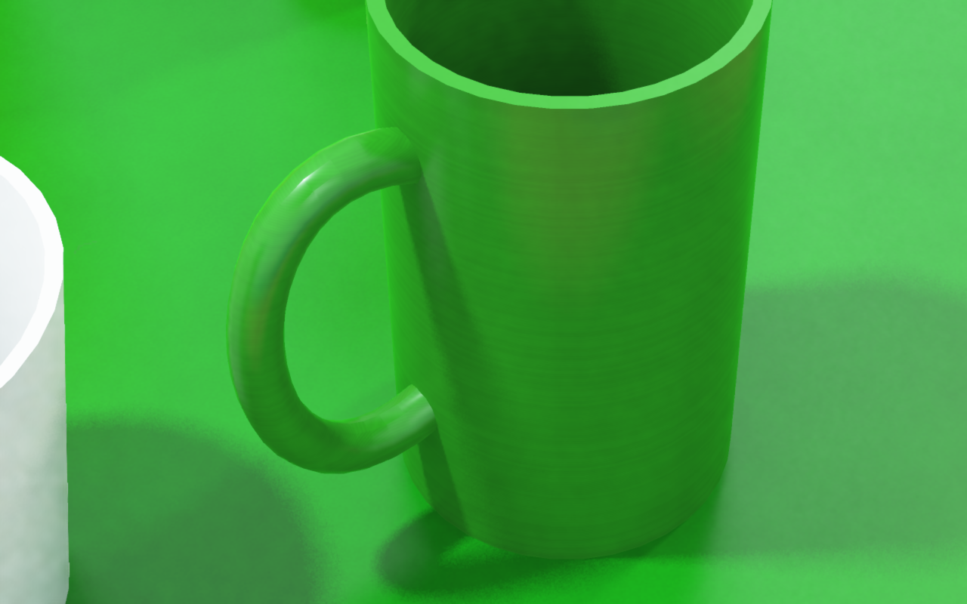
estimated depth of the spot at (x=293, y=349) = 44.1 cm
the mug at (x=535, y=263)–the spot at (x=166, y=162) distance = 16.5 cm
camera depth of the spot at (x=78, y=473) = 41.8 cm
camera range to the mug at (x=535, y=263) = 34.3 cm
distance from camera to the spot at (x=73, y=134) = 49.2 cm
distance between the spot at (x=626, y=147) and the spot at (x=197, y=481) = 13.5 cm
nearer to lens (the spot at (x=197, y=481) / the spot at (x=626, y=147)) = The spot at (x=626, y=147)
